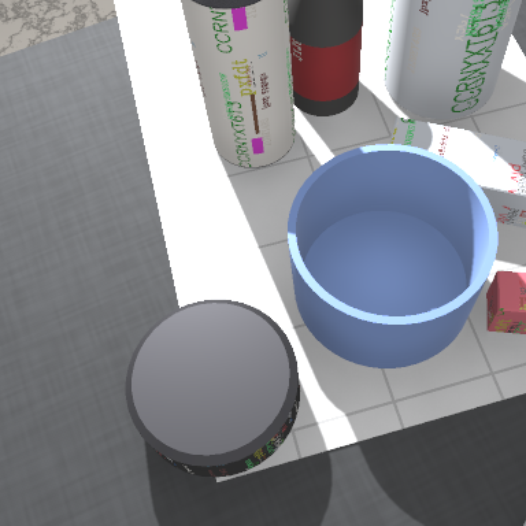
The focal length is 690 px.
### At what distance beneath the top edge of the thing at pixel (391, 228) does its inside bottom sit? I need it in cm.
Roughly 5.8 centimetres

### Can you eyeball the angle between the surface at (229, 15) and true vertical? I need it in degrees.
Roughly 0°

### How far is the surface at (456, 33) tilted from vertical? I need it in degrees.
Roughly 0°

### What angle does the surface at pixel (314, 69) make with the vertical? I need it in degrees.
Roughly 0°

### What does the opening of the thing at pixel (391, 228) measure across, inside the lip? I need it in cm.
Roughly 9.4 centimetres

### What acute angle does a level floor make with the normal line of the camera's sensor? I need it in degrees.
Roughly 62°

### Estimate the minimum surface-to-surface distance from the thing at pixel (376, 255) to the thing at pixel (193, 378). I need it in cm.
Roughly 1.7 centimetres

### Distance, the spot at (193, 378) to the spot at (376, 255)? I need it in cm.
Roughly 12.9 centimetres

